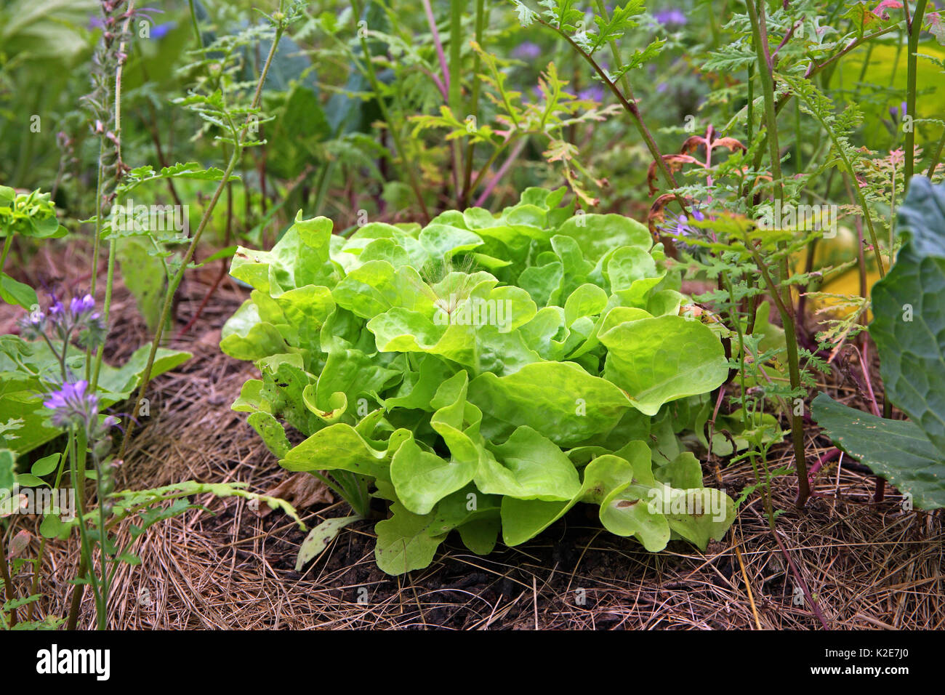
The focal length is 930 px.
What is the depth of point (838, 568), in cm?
51.5
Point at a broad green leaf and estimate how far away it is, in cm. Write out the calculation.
Location: (548, 402)
Edge pixels: (469, 398), (629, 406)
Span in pixels = sqrt((629 - 469)^2 + (406 - 398)^2) = 160 px
Actual span: about 8.8 cm
Depth = focal length * actual span / span in pixels = 930 * 8.8 / 160 = 51.2 cm
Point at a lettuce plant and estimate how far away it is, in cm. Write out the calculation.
Location: (485, 374)
Edge pixels: (224, 328), (704, 415)
Span in pixels = sqrt((704 - 224)^2 + (415 - 328)^2) = 488 px
Actual span: about 27.5 cm
Depth = focal length * actual span / span in pixels = 930 * 27.5 / 488 = 52.4 cm
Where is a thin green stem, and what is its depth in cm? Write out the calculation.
Location: (194, 248)
Edge pixels: (118, 456), (280, 25)
Span in pixels = sqrt((280 - 118)^2 + (456 - 25)^2) = 460 px
Actual span: about 25.2 cm
Depth = focal length * actual span / span in pixels = 930 * 25.2 / 460 = 50.9 cm
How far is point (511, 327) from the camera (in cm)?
51.2
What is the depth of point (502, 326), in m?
0.512
